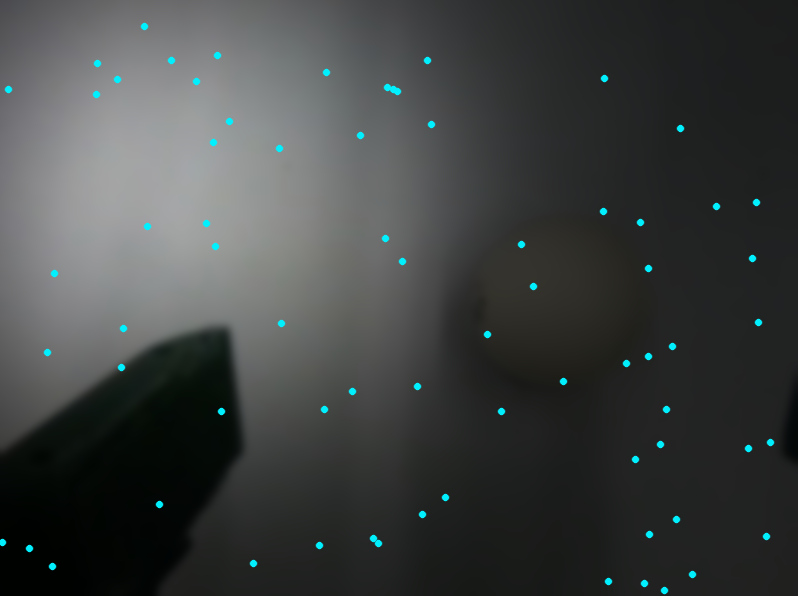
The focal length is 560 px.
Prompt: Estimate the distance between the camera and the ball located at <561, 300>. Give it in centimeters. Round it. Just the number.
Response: 12

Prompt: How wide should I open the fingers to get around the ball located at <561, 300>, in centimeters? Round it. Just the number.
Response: 4

